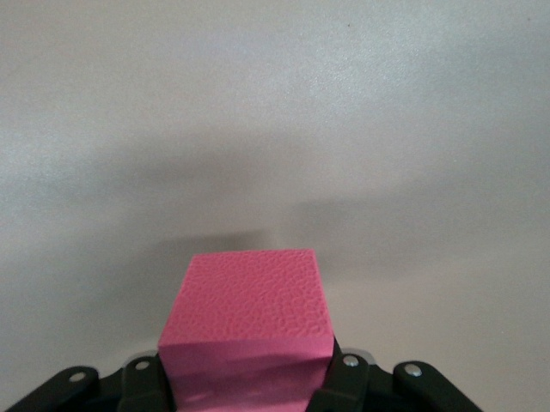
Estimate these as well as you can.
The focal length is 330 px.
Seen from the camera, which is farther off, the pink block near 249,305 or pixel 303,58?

pixel 303,58

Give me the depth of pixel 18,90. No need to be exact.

205mm

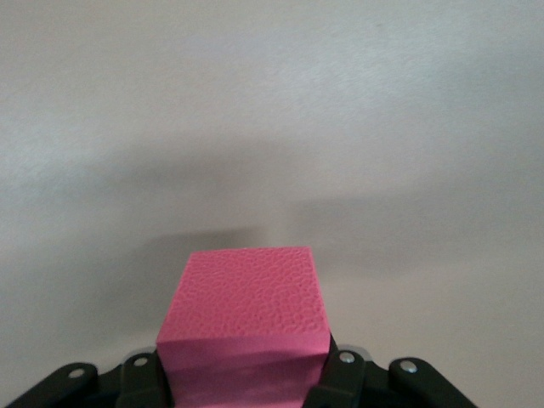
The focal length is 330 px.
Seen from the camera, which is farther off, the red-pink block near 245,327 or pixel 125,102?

pixel 125,102

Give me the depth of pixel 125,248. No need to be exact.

250mm

